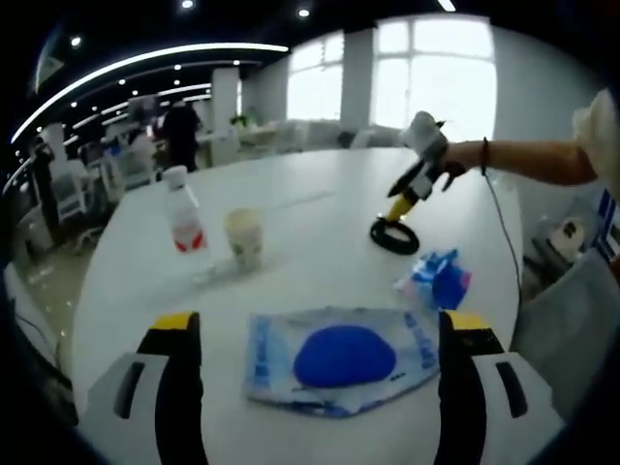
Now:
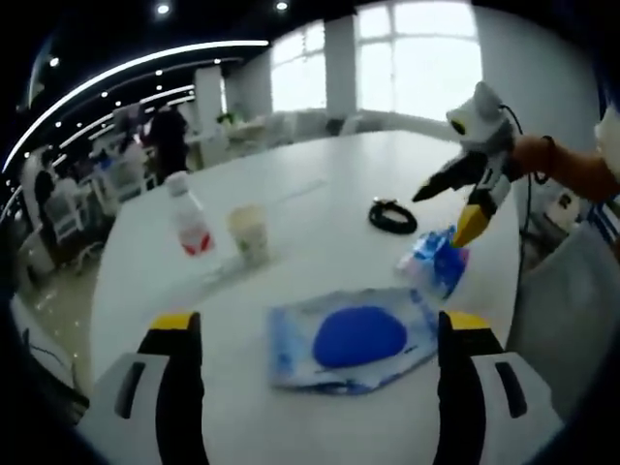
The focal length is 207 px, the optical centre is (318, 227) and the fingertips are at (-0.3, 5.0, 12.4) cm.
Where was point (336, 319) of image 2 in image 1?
[323, 336]
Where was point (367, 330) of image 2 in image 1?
[354, 351]
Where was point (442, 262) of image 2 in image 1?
[441, 285]
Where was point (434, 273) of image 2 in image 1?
[432, 297]
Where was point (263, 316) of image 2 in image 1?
[248, 324]
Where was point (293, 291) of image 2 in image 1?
[282, 301]
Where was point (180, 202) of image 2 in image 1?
[178, 197]
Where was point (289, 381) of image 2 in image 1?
[265, 395]
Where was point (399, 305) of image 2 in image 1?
[391, 328]
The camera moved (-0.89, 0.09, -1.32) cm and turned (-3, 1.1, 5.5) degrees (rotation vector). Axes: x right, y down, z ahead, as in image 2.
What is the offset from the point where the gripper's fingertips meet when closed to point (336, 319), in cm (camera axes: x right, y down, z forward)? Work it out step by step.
Match in image 1: (323, 336)
Lens distortion: small
With the camera's turn undone = (323, 336) rotated by (3, -1.1, -5.5) degrees = (329, 322)
Shift in x = 329 - 336 = -7 px, too small to triangulate
Depth ~ 22.9 cm
Right of the camera ~ 2.2 cm
Down from the camera ~ 11.0 cm
Offset = (right, down, depth) - fingertips = (2.2, 11.0, 22.9) - (-0.3, 5.0, 12.4) = (2.5, 6.0, 10.5) cm
Would the fingertips close on that exact spot? no
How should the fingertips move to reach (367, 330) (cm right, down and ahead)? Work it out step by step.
Match in image 1: (354, 351)
Lens distortion: too large to triangulate
Depth ~ 21.4 cm
Right of the camera ~ 5.8 cm
Down from the camera ~ 12.1 cm
Offset = (right, down, depth) - fingertips = (5.8, 12.1, 21.4) - (-0.3, 5.0, 12.4) = (6.1, 7.1, 9.0) cm
Would the fingertips close on that exact spot? no
